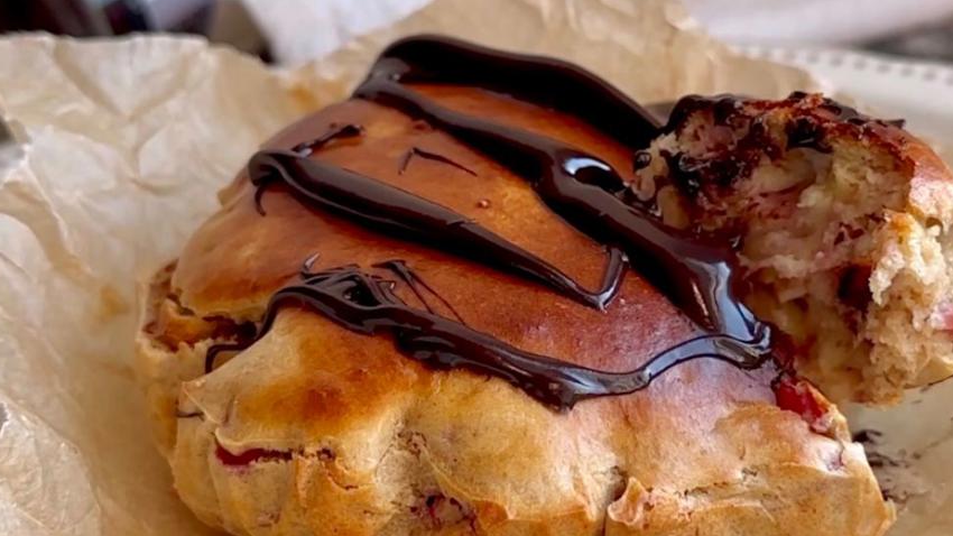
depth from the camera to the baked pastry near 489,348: 29 centimetres
